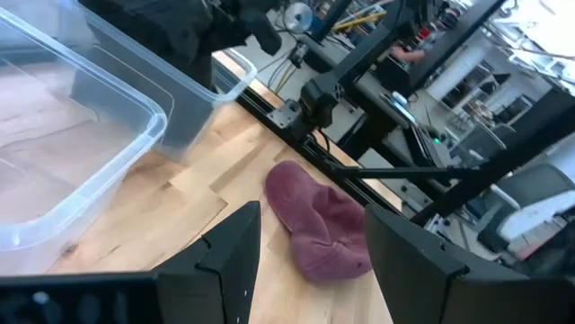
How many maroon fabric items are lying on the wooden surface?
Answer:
There is one maroon fabric item on the wooden surface.
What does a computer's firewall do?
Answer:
Filters network traffic
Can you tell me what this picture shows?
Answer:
A gripper's dark fingers point toward a crumpled maroon fabric item on a wooden tabletop, with clear plastic bins to the left and robotic equipment and chairs in the background.
Tell me the distance between the camera and the maroon hat at pixel (314, 224). Roughly is fine.
Answer:
0.52 m
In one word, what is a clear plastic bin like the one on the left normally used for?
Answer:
Storage
I'd like the distance from the camera to the spot at (262, 265). Roughly is fine.
Answer:
0.47 m
Does the spot at (95, 269) or the spot at (279, 274) sit farther from the camera?
Answer:
the spot at (279, 274)
what depth is the spot at (372, 220) at
Roughly is fine.
Answer:
0.10 m
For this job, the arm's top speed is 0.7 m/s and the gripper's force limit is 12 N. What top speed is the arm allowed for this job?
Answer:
The arm's top speed is 0.7 m/s.
